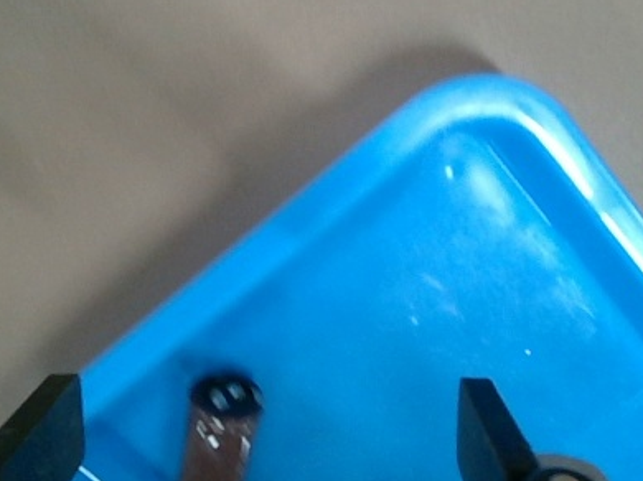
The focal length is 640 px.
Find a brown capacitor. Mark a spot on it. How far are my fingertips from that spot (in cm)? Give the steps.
Where the fingertips would meet: at (270, 413), depth ≈ 16.4 cm
Brown capacitor: at (226, 402), depth ≈ 24.0 cm
Ahead = object depth - fingertip depth = 24.0 - 16.4 = 7.6 cm
Right of the fingertips ≈ -2.1 cm
Down from the fingertips ≈ 2.5 cm
Total distance = √(ahead² + right² + down²) = √(7.6² + (-2.1)² + 2.5²) = 8.3 cm
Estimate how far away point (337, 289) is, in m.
0.249
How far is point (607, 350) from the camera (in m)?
0.260
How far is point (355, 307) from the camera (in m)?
0.251
